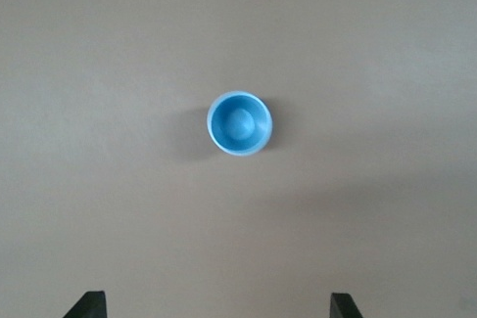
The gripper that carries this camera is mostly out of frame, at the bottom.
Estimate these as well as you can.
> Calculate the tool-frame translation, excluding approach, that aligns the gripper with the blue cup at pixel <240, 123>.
0.3 in to the right, 3.9 in up.
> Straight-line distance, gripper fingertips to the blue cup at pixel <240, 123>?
16.4 in.
